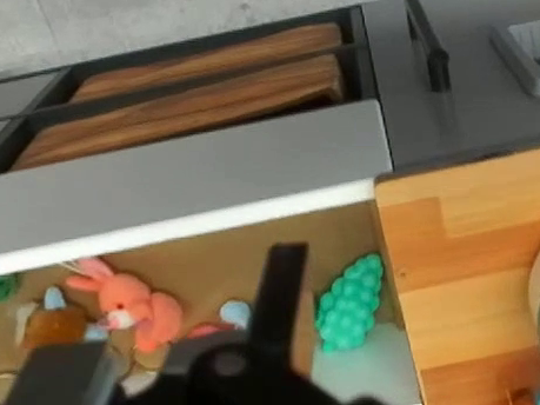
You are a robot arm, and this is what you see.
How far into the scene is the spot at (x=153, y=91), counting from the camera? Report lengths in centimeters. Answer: The depth of the spot at (x=153, y=91) is 83.6 cm.
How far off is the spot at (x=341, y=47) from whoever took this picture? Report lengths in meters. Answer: The spot at (x=341, y=47) sits 0.803 m from the camera.
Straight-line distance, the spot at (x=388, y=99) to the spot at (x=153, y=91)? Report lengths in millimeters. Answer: Going straight from the spot at (x=388, y=99) to the spot at (x=153, y=91) covers 290 mm.
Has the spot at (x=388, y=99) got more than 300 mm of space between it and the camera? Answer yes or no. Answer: Yes.
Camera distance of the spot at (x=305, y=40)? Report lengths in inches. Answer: The camera sees the spot at (x=305, y=40) at a depth of 34.4 in.
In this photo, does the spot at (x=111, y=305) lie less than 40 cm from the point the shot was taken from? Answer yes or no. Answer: No.
